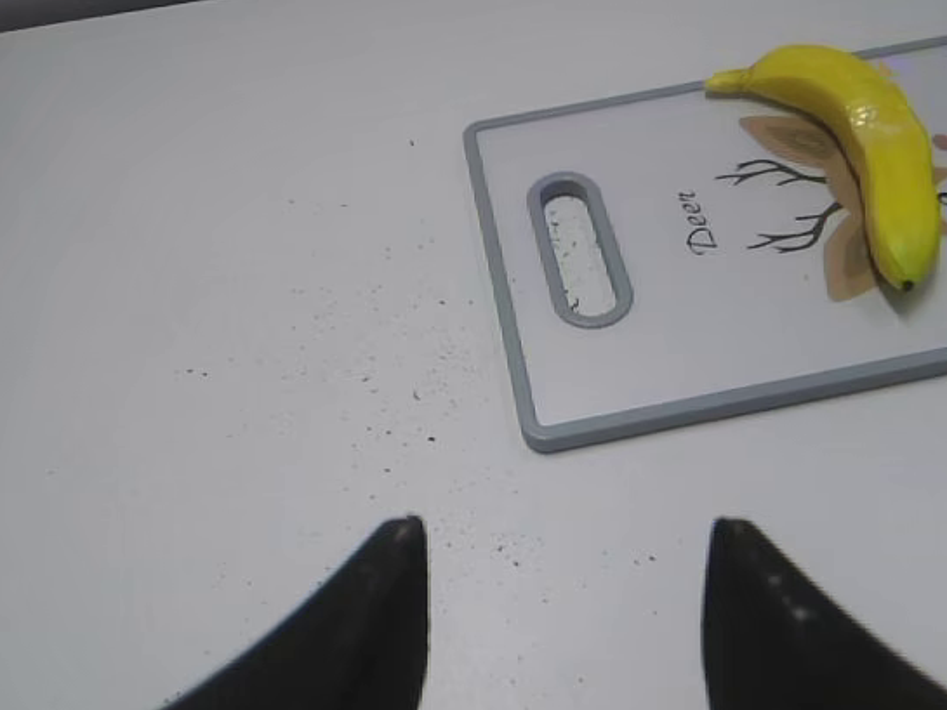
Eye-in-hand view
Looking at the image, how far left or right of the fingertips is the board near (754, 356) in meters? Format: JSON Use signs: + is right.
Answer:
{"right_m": 0.088}
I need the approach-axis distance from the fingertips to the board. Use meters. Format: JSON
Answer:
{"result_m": 0.258}
